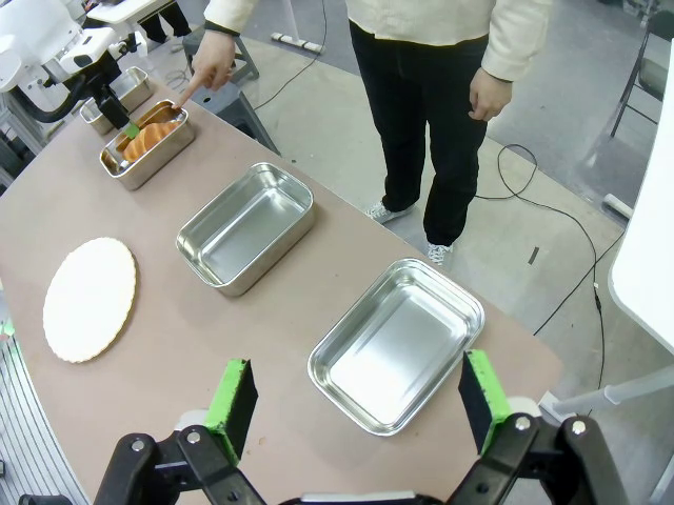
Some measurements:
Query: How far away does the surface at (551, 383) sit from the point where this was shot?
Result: 39.5 cm
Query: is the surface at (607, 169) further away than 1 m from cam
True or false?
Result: true
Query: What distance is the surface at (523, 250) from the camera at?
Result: 143.3 cm
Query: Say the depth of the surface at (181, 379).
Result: 46.2 cm
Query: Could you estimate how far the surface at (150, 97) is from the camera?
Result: 78.5 cm
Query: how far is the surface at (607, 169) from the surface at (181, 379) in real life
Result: 200.8 cm
